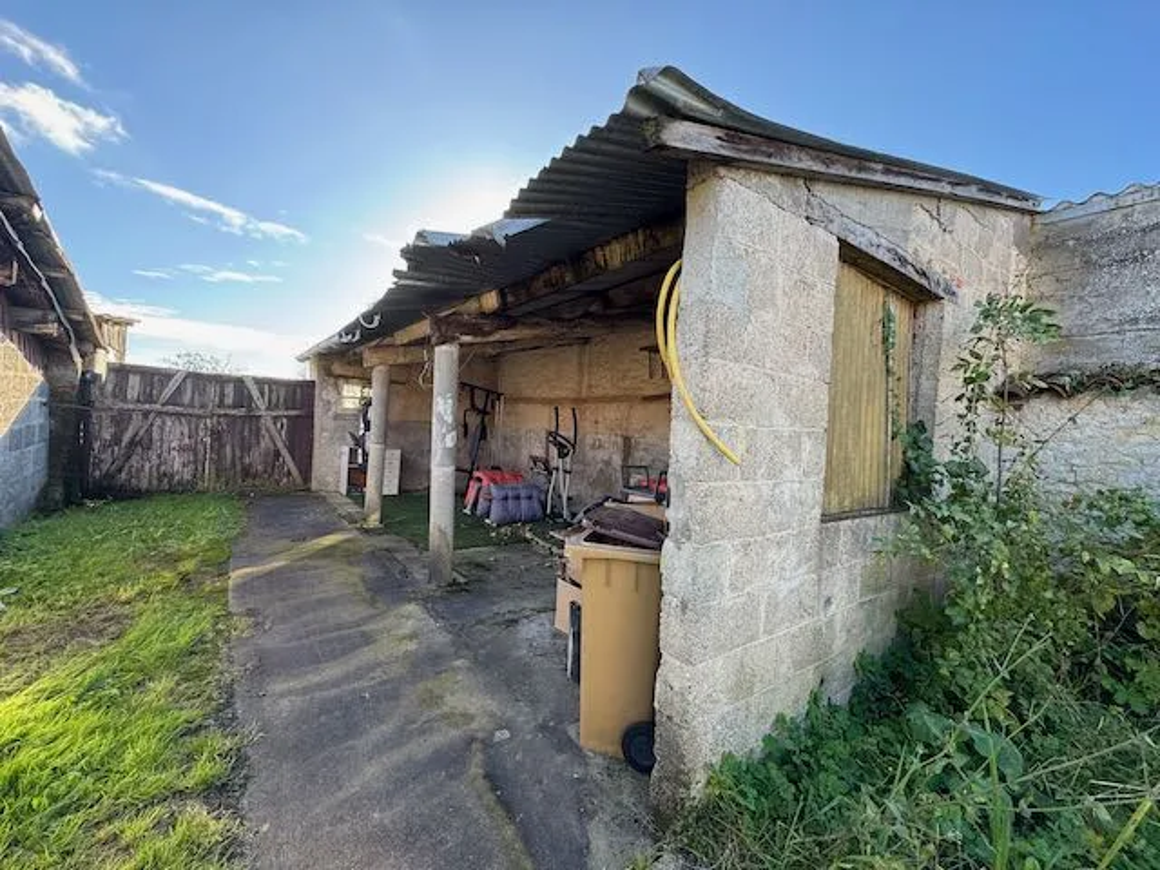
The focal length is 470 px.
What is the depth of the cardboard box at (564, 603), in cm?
335.7
